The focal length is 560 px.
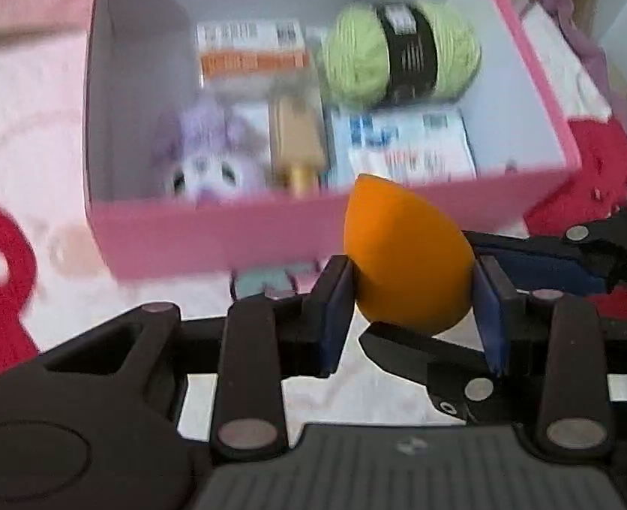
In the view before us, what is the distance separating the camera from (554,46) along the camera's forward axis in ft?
1.620

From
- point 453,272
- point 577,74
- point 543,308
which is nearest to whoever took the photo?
point 543,308

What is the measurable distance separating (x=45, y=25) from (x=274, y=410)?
401 millimetres

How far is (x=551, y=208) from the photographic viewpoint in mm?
423

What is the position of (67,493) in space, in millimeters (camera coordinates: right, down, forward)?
(-29, 29, 57)

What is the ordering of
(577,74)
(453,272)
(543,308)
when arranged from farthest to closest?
(577,74) → (453,272) → (543,308)

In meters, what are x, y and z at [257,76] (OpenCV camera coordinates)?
(-0.042, -0.125, 0.387)

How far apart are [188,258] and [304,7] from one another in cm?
21.6

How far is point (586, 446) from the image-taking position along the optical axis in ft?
0.193

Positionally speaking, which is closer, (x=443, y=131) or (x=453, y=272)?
(x=453, y=272)

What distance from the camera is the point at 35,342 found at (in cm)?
31.9

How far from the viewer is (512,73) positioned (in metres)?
0.367

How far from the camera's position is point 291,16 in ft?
1.328

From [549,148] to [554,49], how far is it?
0.219m

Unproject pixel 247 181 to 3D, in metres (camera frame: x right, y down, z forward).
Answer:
(-0.041, -0.044, 0.343)

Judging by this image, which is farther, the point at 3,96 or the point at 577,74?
the point at 577,74

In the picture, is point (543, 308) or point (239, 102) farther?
point (239, 102)

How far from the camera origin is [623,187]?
1.458 ft

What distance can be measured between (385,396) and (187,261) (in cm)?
15.5

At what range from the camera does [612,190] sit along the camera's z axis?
441mm

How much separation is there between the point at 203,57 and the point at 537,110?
238 mm

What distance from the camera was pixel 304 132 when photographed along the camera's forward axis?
373 millimetres
